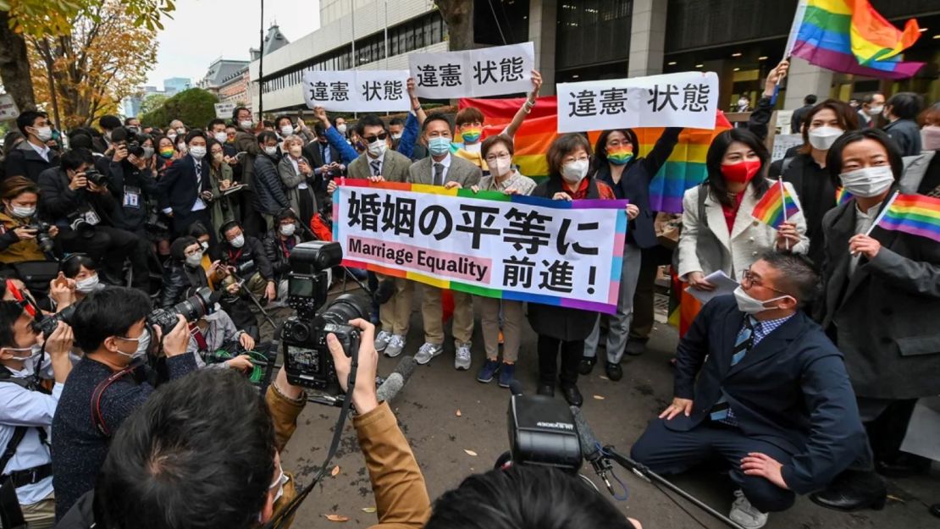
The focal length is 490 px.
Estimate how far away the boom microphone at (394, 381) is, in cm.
326.6
